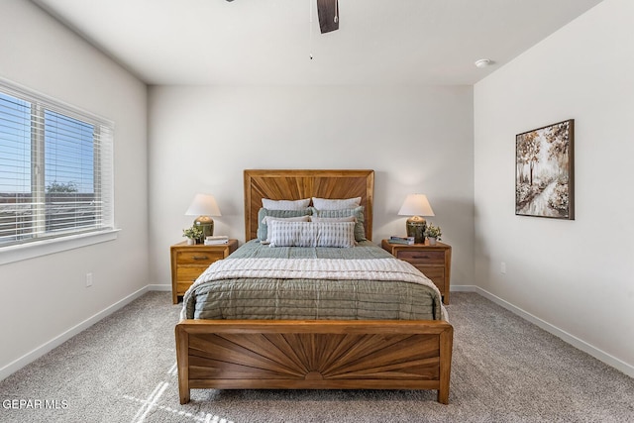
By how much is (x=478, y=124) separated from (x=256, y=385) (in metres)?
3.78

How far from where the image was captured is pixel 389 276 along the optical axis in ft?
6.16

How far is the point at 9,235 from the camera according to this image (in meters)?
2.09

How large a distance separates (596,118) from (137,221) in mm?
4558

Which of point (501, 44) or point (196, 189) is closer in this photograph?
point (501, 44)

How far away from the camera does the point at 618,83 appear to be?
7.08 ft

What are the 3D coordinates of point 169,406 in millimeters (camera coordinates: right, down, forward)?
(-844, 1120, 1757)

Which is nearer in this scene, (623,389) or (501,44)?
(623,389)

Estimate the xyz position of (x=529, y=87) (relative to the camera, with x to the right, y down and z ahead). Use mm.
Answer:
(2073, -1208, 2986)

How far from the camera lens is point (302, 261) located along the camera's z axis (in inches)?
86.1

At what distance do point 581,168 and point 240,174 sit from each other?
11.2 feet

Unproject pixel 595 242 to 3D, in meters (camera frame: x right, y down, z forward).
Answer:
(2.12, 0.23, 2.33)

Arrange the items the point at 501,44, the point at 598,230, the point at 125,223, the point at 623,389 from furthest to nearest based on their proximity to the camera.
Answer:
the point at 125,223, the point at 501,44, the point at 598,230, the point at 623,389

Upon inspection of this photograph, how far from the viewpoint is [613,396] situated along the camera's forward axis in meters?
1.84

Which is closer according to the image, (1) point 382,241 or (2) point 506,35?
(2) point 506,35

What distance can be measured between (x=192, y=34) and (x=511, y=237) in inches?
146

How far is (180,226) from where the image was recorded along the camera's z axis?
3922 mm

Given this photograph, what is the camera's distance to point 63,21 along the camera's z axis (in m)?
2.48

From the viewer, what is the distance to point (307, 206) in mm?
3715

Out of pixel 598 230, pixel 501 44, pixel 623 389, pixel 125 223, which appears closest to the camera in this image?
pixel 623 389

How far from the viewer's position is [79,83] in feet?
8.89

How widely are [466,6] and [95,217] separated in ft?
12.3

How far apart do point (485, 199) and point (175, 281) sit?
3.74m
